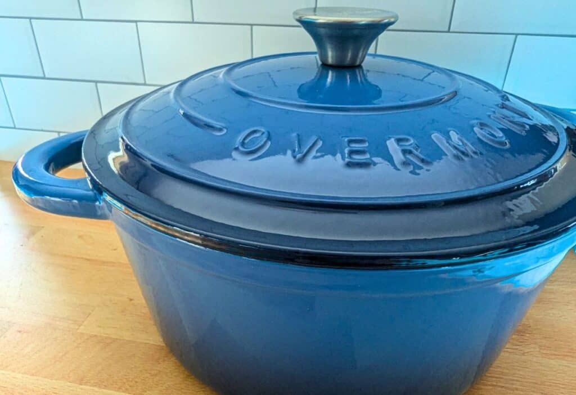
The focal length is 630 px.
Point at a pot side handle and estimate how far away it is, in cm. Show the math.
Location: (55, 187)
Edge pixels: (28, 151), (102, 219)
Span in the image = sqrt((102 - 28)^2 + (219 - 151)^2) = 100 px
Physical span: about 6.0 cm
Depth = focal length * physical span / span in the image = 630 * 6.0 / 100 = 37.8 cm
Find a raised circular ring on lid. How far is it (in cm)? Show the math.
Location: (341, 84)
Edge pixels: (223, 80), (458, 88)
Span in the image = sqrt((458 - 223)^2 + (88 - 80)^2) = 235 px
Physical span: about 14.5 cm
Depth = focal length * physical span / span in the image = 630 * 14.5 / 235 = 38.9 cm
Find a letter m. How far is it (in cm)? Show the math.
Location: (455, 146)
Edge pixels: (432, 134), (477, 155)
Span in the image = sqrt((477 - 432)^2 + (155 - 134)^2) = 50 px
Physical span: about 2.7 cm
Depth = focal length * physical span / span in the image = 630 * 2.7 / 50 = 34.0 cm
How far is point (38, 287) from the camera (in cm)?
51.2
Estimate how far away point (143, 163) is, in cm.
34.7
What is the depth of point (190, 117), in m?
0.366
